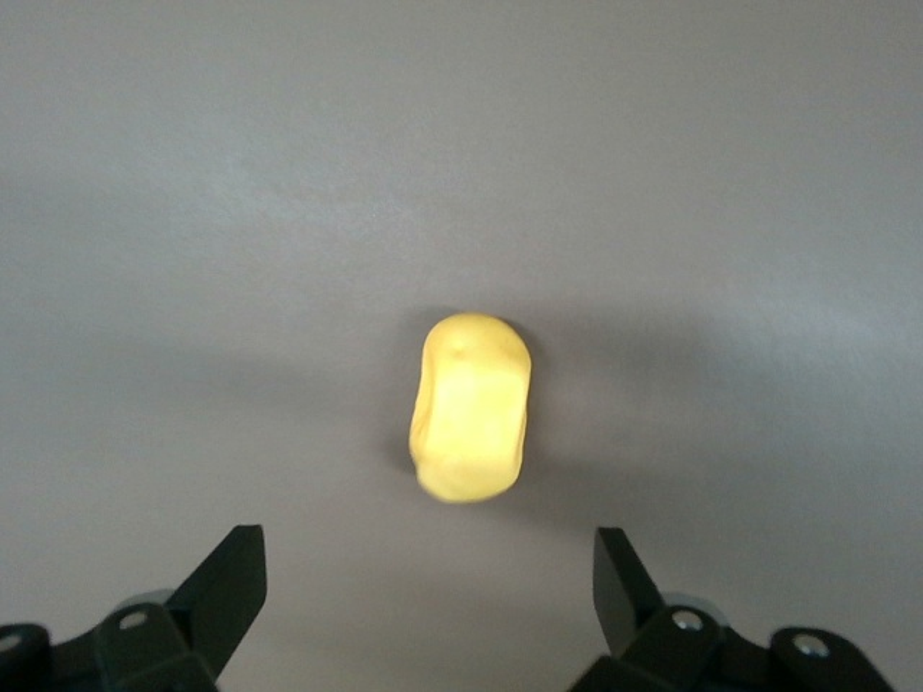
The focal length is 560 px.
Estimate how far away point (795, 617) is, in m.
0.285
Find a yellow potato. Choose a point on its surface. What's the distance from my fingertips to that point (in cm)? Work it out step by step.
Where the fingertips would meet: pixel (430, 563), depth: about 16.4 cm
Yellow potato: pixel (469, 411), depth: about 22.3 cm
Ahead = object depth - fingertip depth = 22.3 - 16.4 = 5.9 cm
Right of the fingertips: about 1.2 cm
Down from the fingertips: about -3.9 cm
Distance = sqrt(ahead^2 + right^2 + down^2) = sqrt(5.9^2 + 1.2^2 + (-3.9)^2) = 7.2 cm
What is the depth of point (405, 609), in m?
0.294
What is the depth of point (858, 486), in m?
0.276
